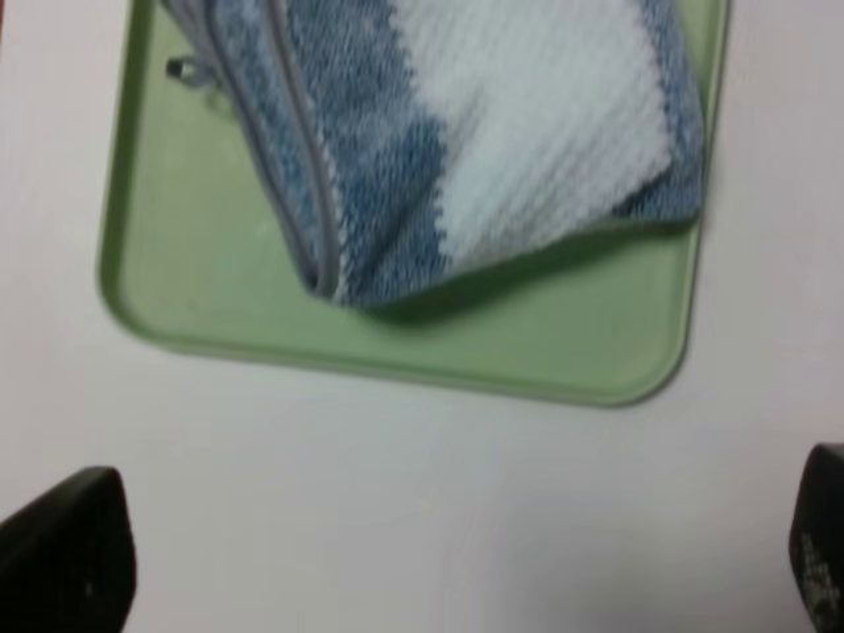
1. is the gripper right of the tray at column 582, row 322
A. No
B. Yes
A
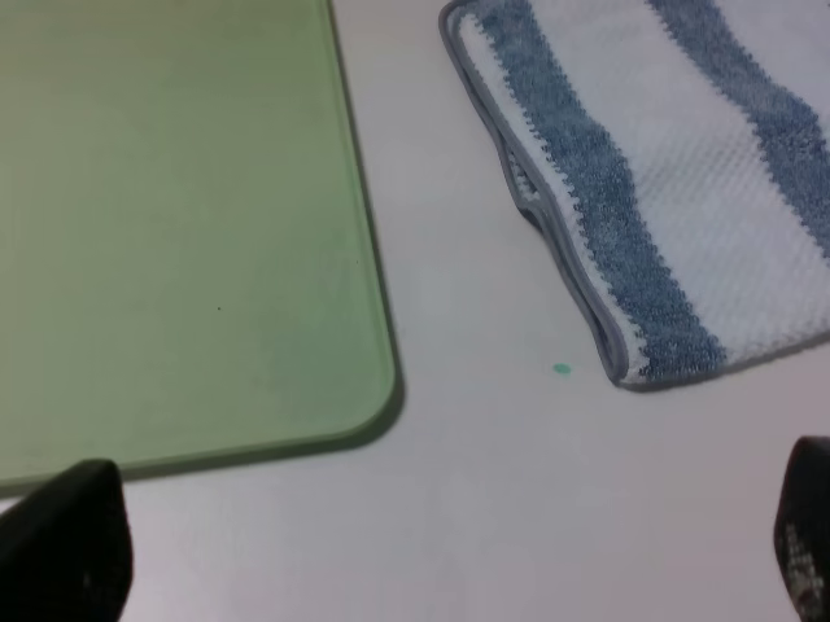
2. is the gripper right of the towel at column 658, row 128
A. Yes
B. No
B
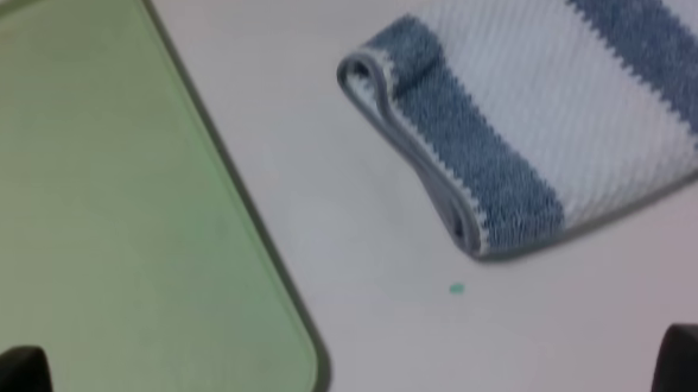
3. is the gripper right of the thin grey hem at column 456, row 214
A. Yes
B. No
B
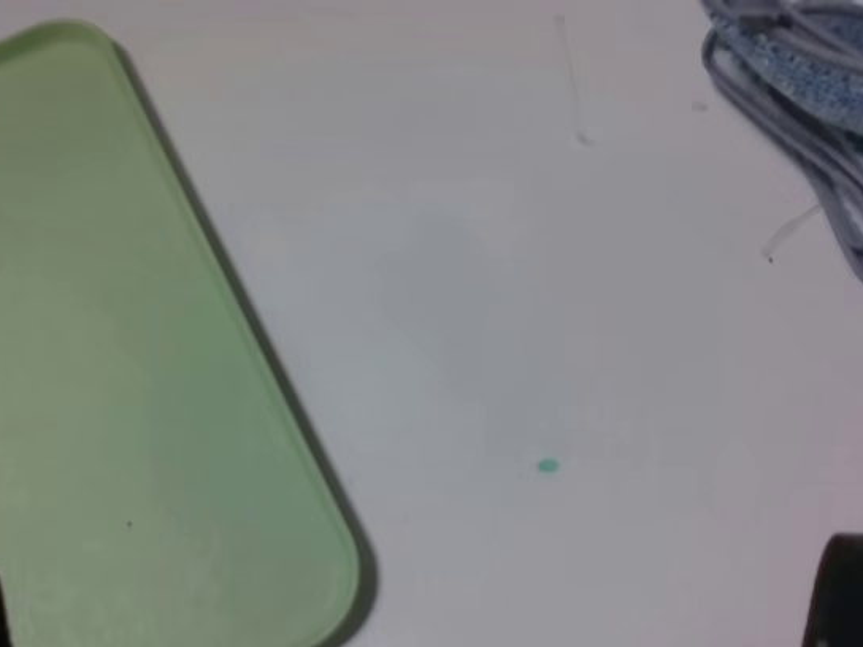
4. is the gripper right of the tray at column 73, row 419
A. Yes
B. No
A
